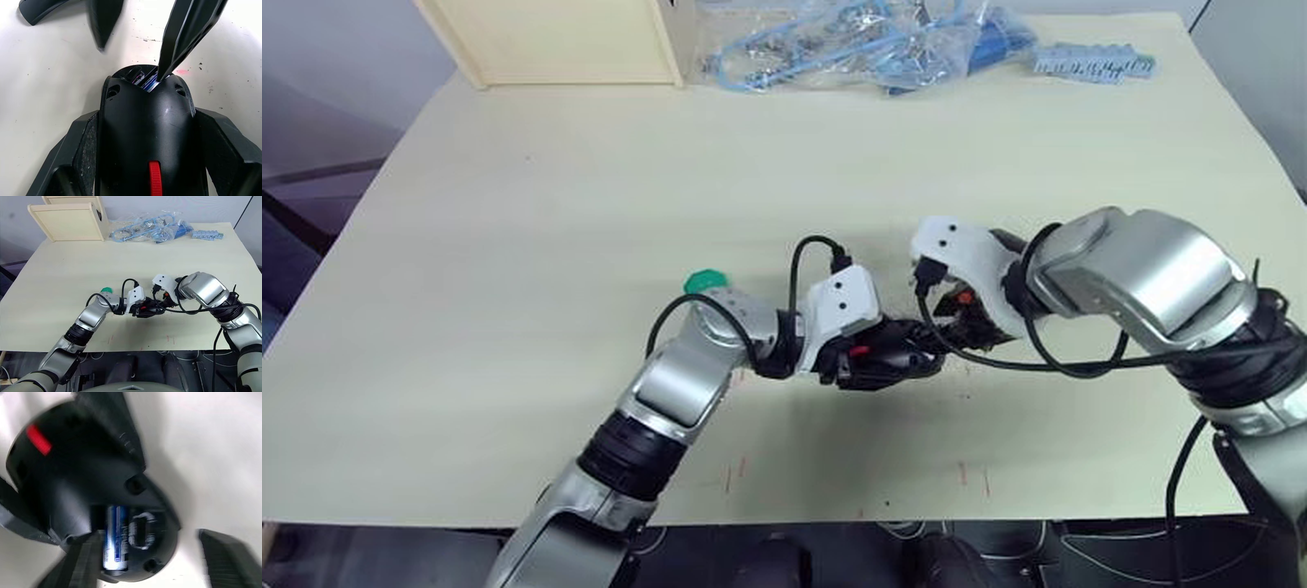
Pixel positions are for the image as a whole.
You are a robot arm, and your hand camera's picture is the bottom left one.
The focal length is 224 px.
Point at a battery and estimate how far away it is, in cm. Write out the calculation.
Location: (114, 538)
Edges: (115, 506), (115, 574)
Apparent size = 574 - 506 = 68 px
Real size ≈ 3.5 cm
Distance from the camera = focal length × real size / apparent size = 224 × 3.5 / 68 = 11.5 cm
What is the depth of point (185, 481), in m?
0.130
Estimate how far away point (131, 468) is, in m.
0.112
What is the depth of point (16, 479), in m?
0.124
